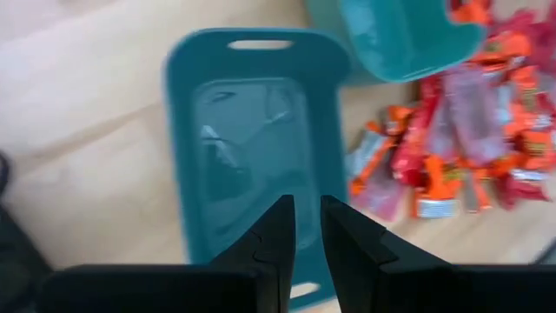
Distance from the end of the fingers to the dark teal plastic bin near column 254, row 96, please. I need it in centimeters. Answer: roughly 18.5 cm
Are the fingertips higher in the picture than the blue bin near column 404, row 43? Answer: no
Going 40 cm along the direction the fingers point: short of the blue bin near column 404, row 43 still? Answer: no
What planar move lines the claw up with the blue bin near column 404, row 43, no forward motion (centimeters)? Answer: 13.3 cm to the right / 7.1 cm up
